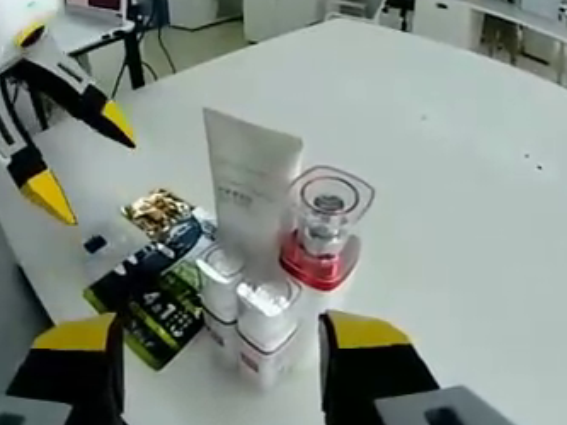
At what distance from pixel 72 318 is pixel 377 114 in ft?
1.70

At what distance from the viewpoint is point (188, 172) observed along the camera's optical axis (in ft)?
1.44

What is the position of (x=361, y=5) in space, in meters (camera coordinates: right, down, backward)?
(0.619, -1.446, -2.239)

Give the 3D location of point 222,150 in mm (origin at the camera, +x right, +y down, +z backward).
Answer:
(-32, -33, -186)

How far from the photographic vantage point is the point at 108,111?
25.5 cm

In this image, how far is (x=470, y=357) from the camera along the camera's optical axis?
0.26 meters

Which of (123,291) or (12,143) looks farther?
(123,291)

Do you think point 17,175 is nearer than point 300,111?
Yes

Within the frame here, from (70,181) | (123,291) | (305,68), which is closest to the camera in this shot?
(123,291)

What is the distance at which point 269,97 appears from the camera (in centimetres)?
60.2

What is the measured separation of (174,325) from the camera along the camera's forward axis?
0.917 ft

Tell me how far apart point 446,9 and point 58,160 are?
2276mm

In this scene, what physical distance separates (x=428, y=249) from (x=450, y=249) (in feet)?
0.09

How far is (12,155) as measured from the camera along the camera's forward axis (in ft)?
0.64

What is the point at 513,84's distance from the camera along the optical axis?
28.83 inches

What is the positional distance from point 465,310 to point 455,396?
275 mm

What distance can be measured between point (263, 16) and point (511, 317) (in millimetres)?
2995

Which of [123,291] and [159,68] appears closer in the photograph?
[123,291]

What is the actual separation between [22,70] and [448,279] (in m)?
0.42

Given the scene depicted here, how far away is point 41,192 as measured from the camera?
210 mm

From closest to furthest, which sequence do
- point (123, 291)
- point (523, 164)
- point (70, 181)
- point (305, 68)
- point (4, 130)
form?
point (4, 130) < point (123, 291) < point (70, 181) < point (523, 164) < point (305, 68)

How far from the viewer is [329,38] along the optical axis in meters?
0.89

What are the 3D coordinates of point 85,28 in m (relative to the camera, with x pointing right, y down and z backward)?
(-0.374, -0.351, -0.548)
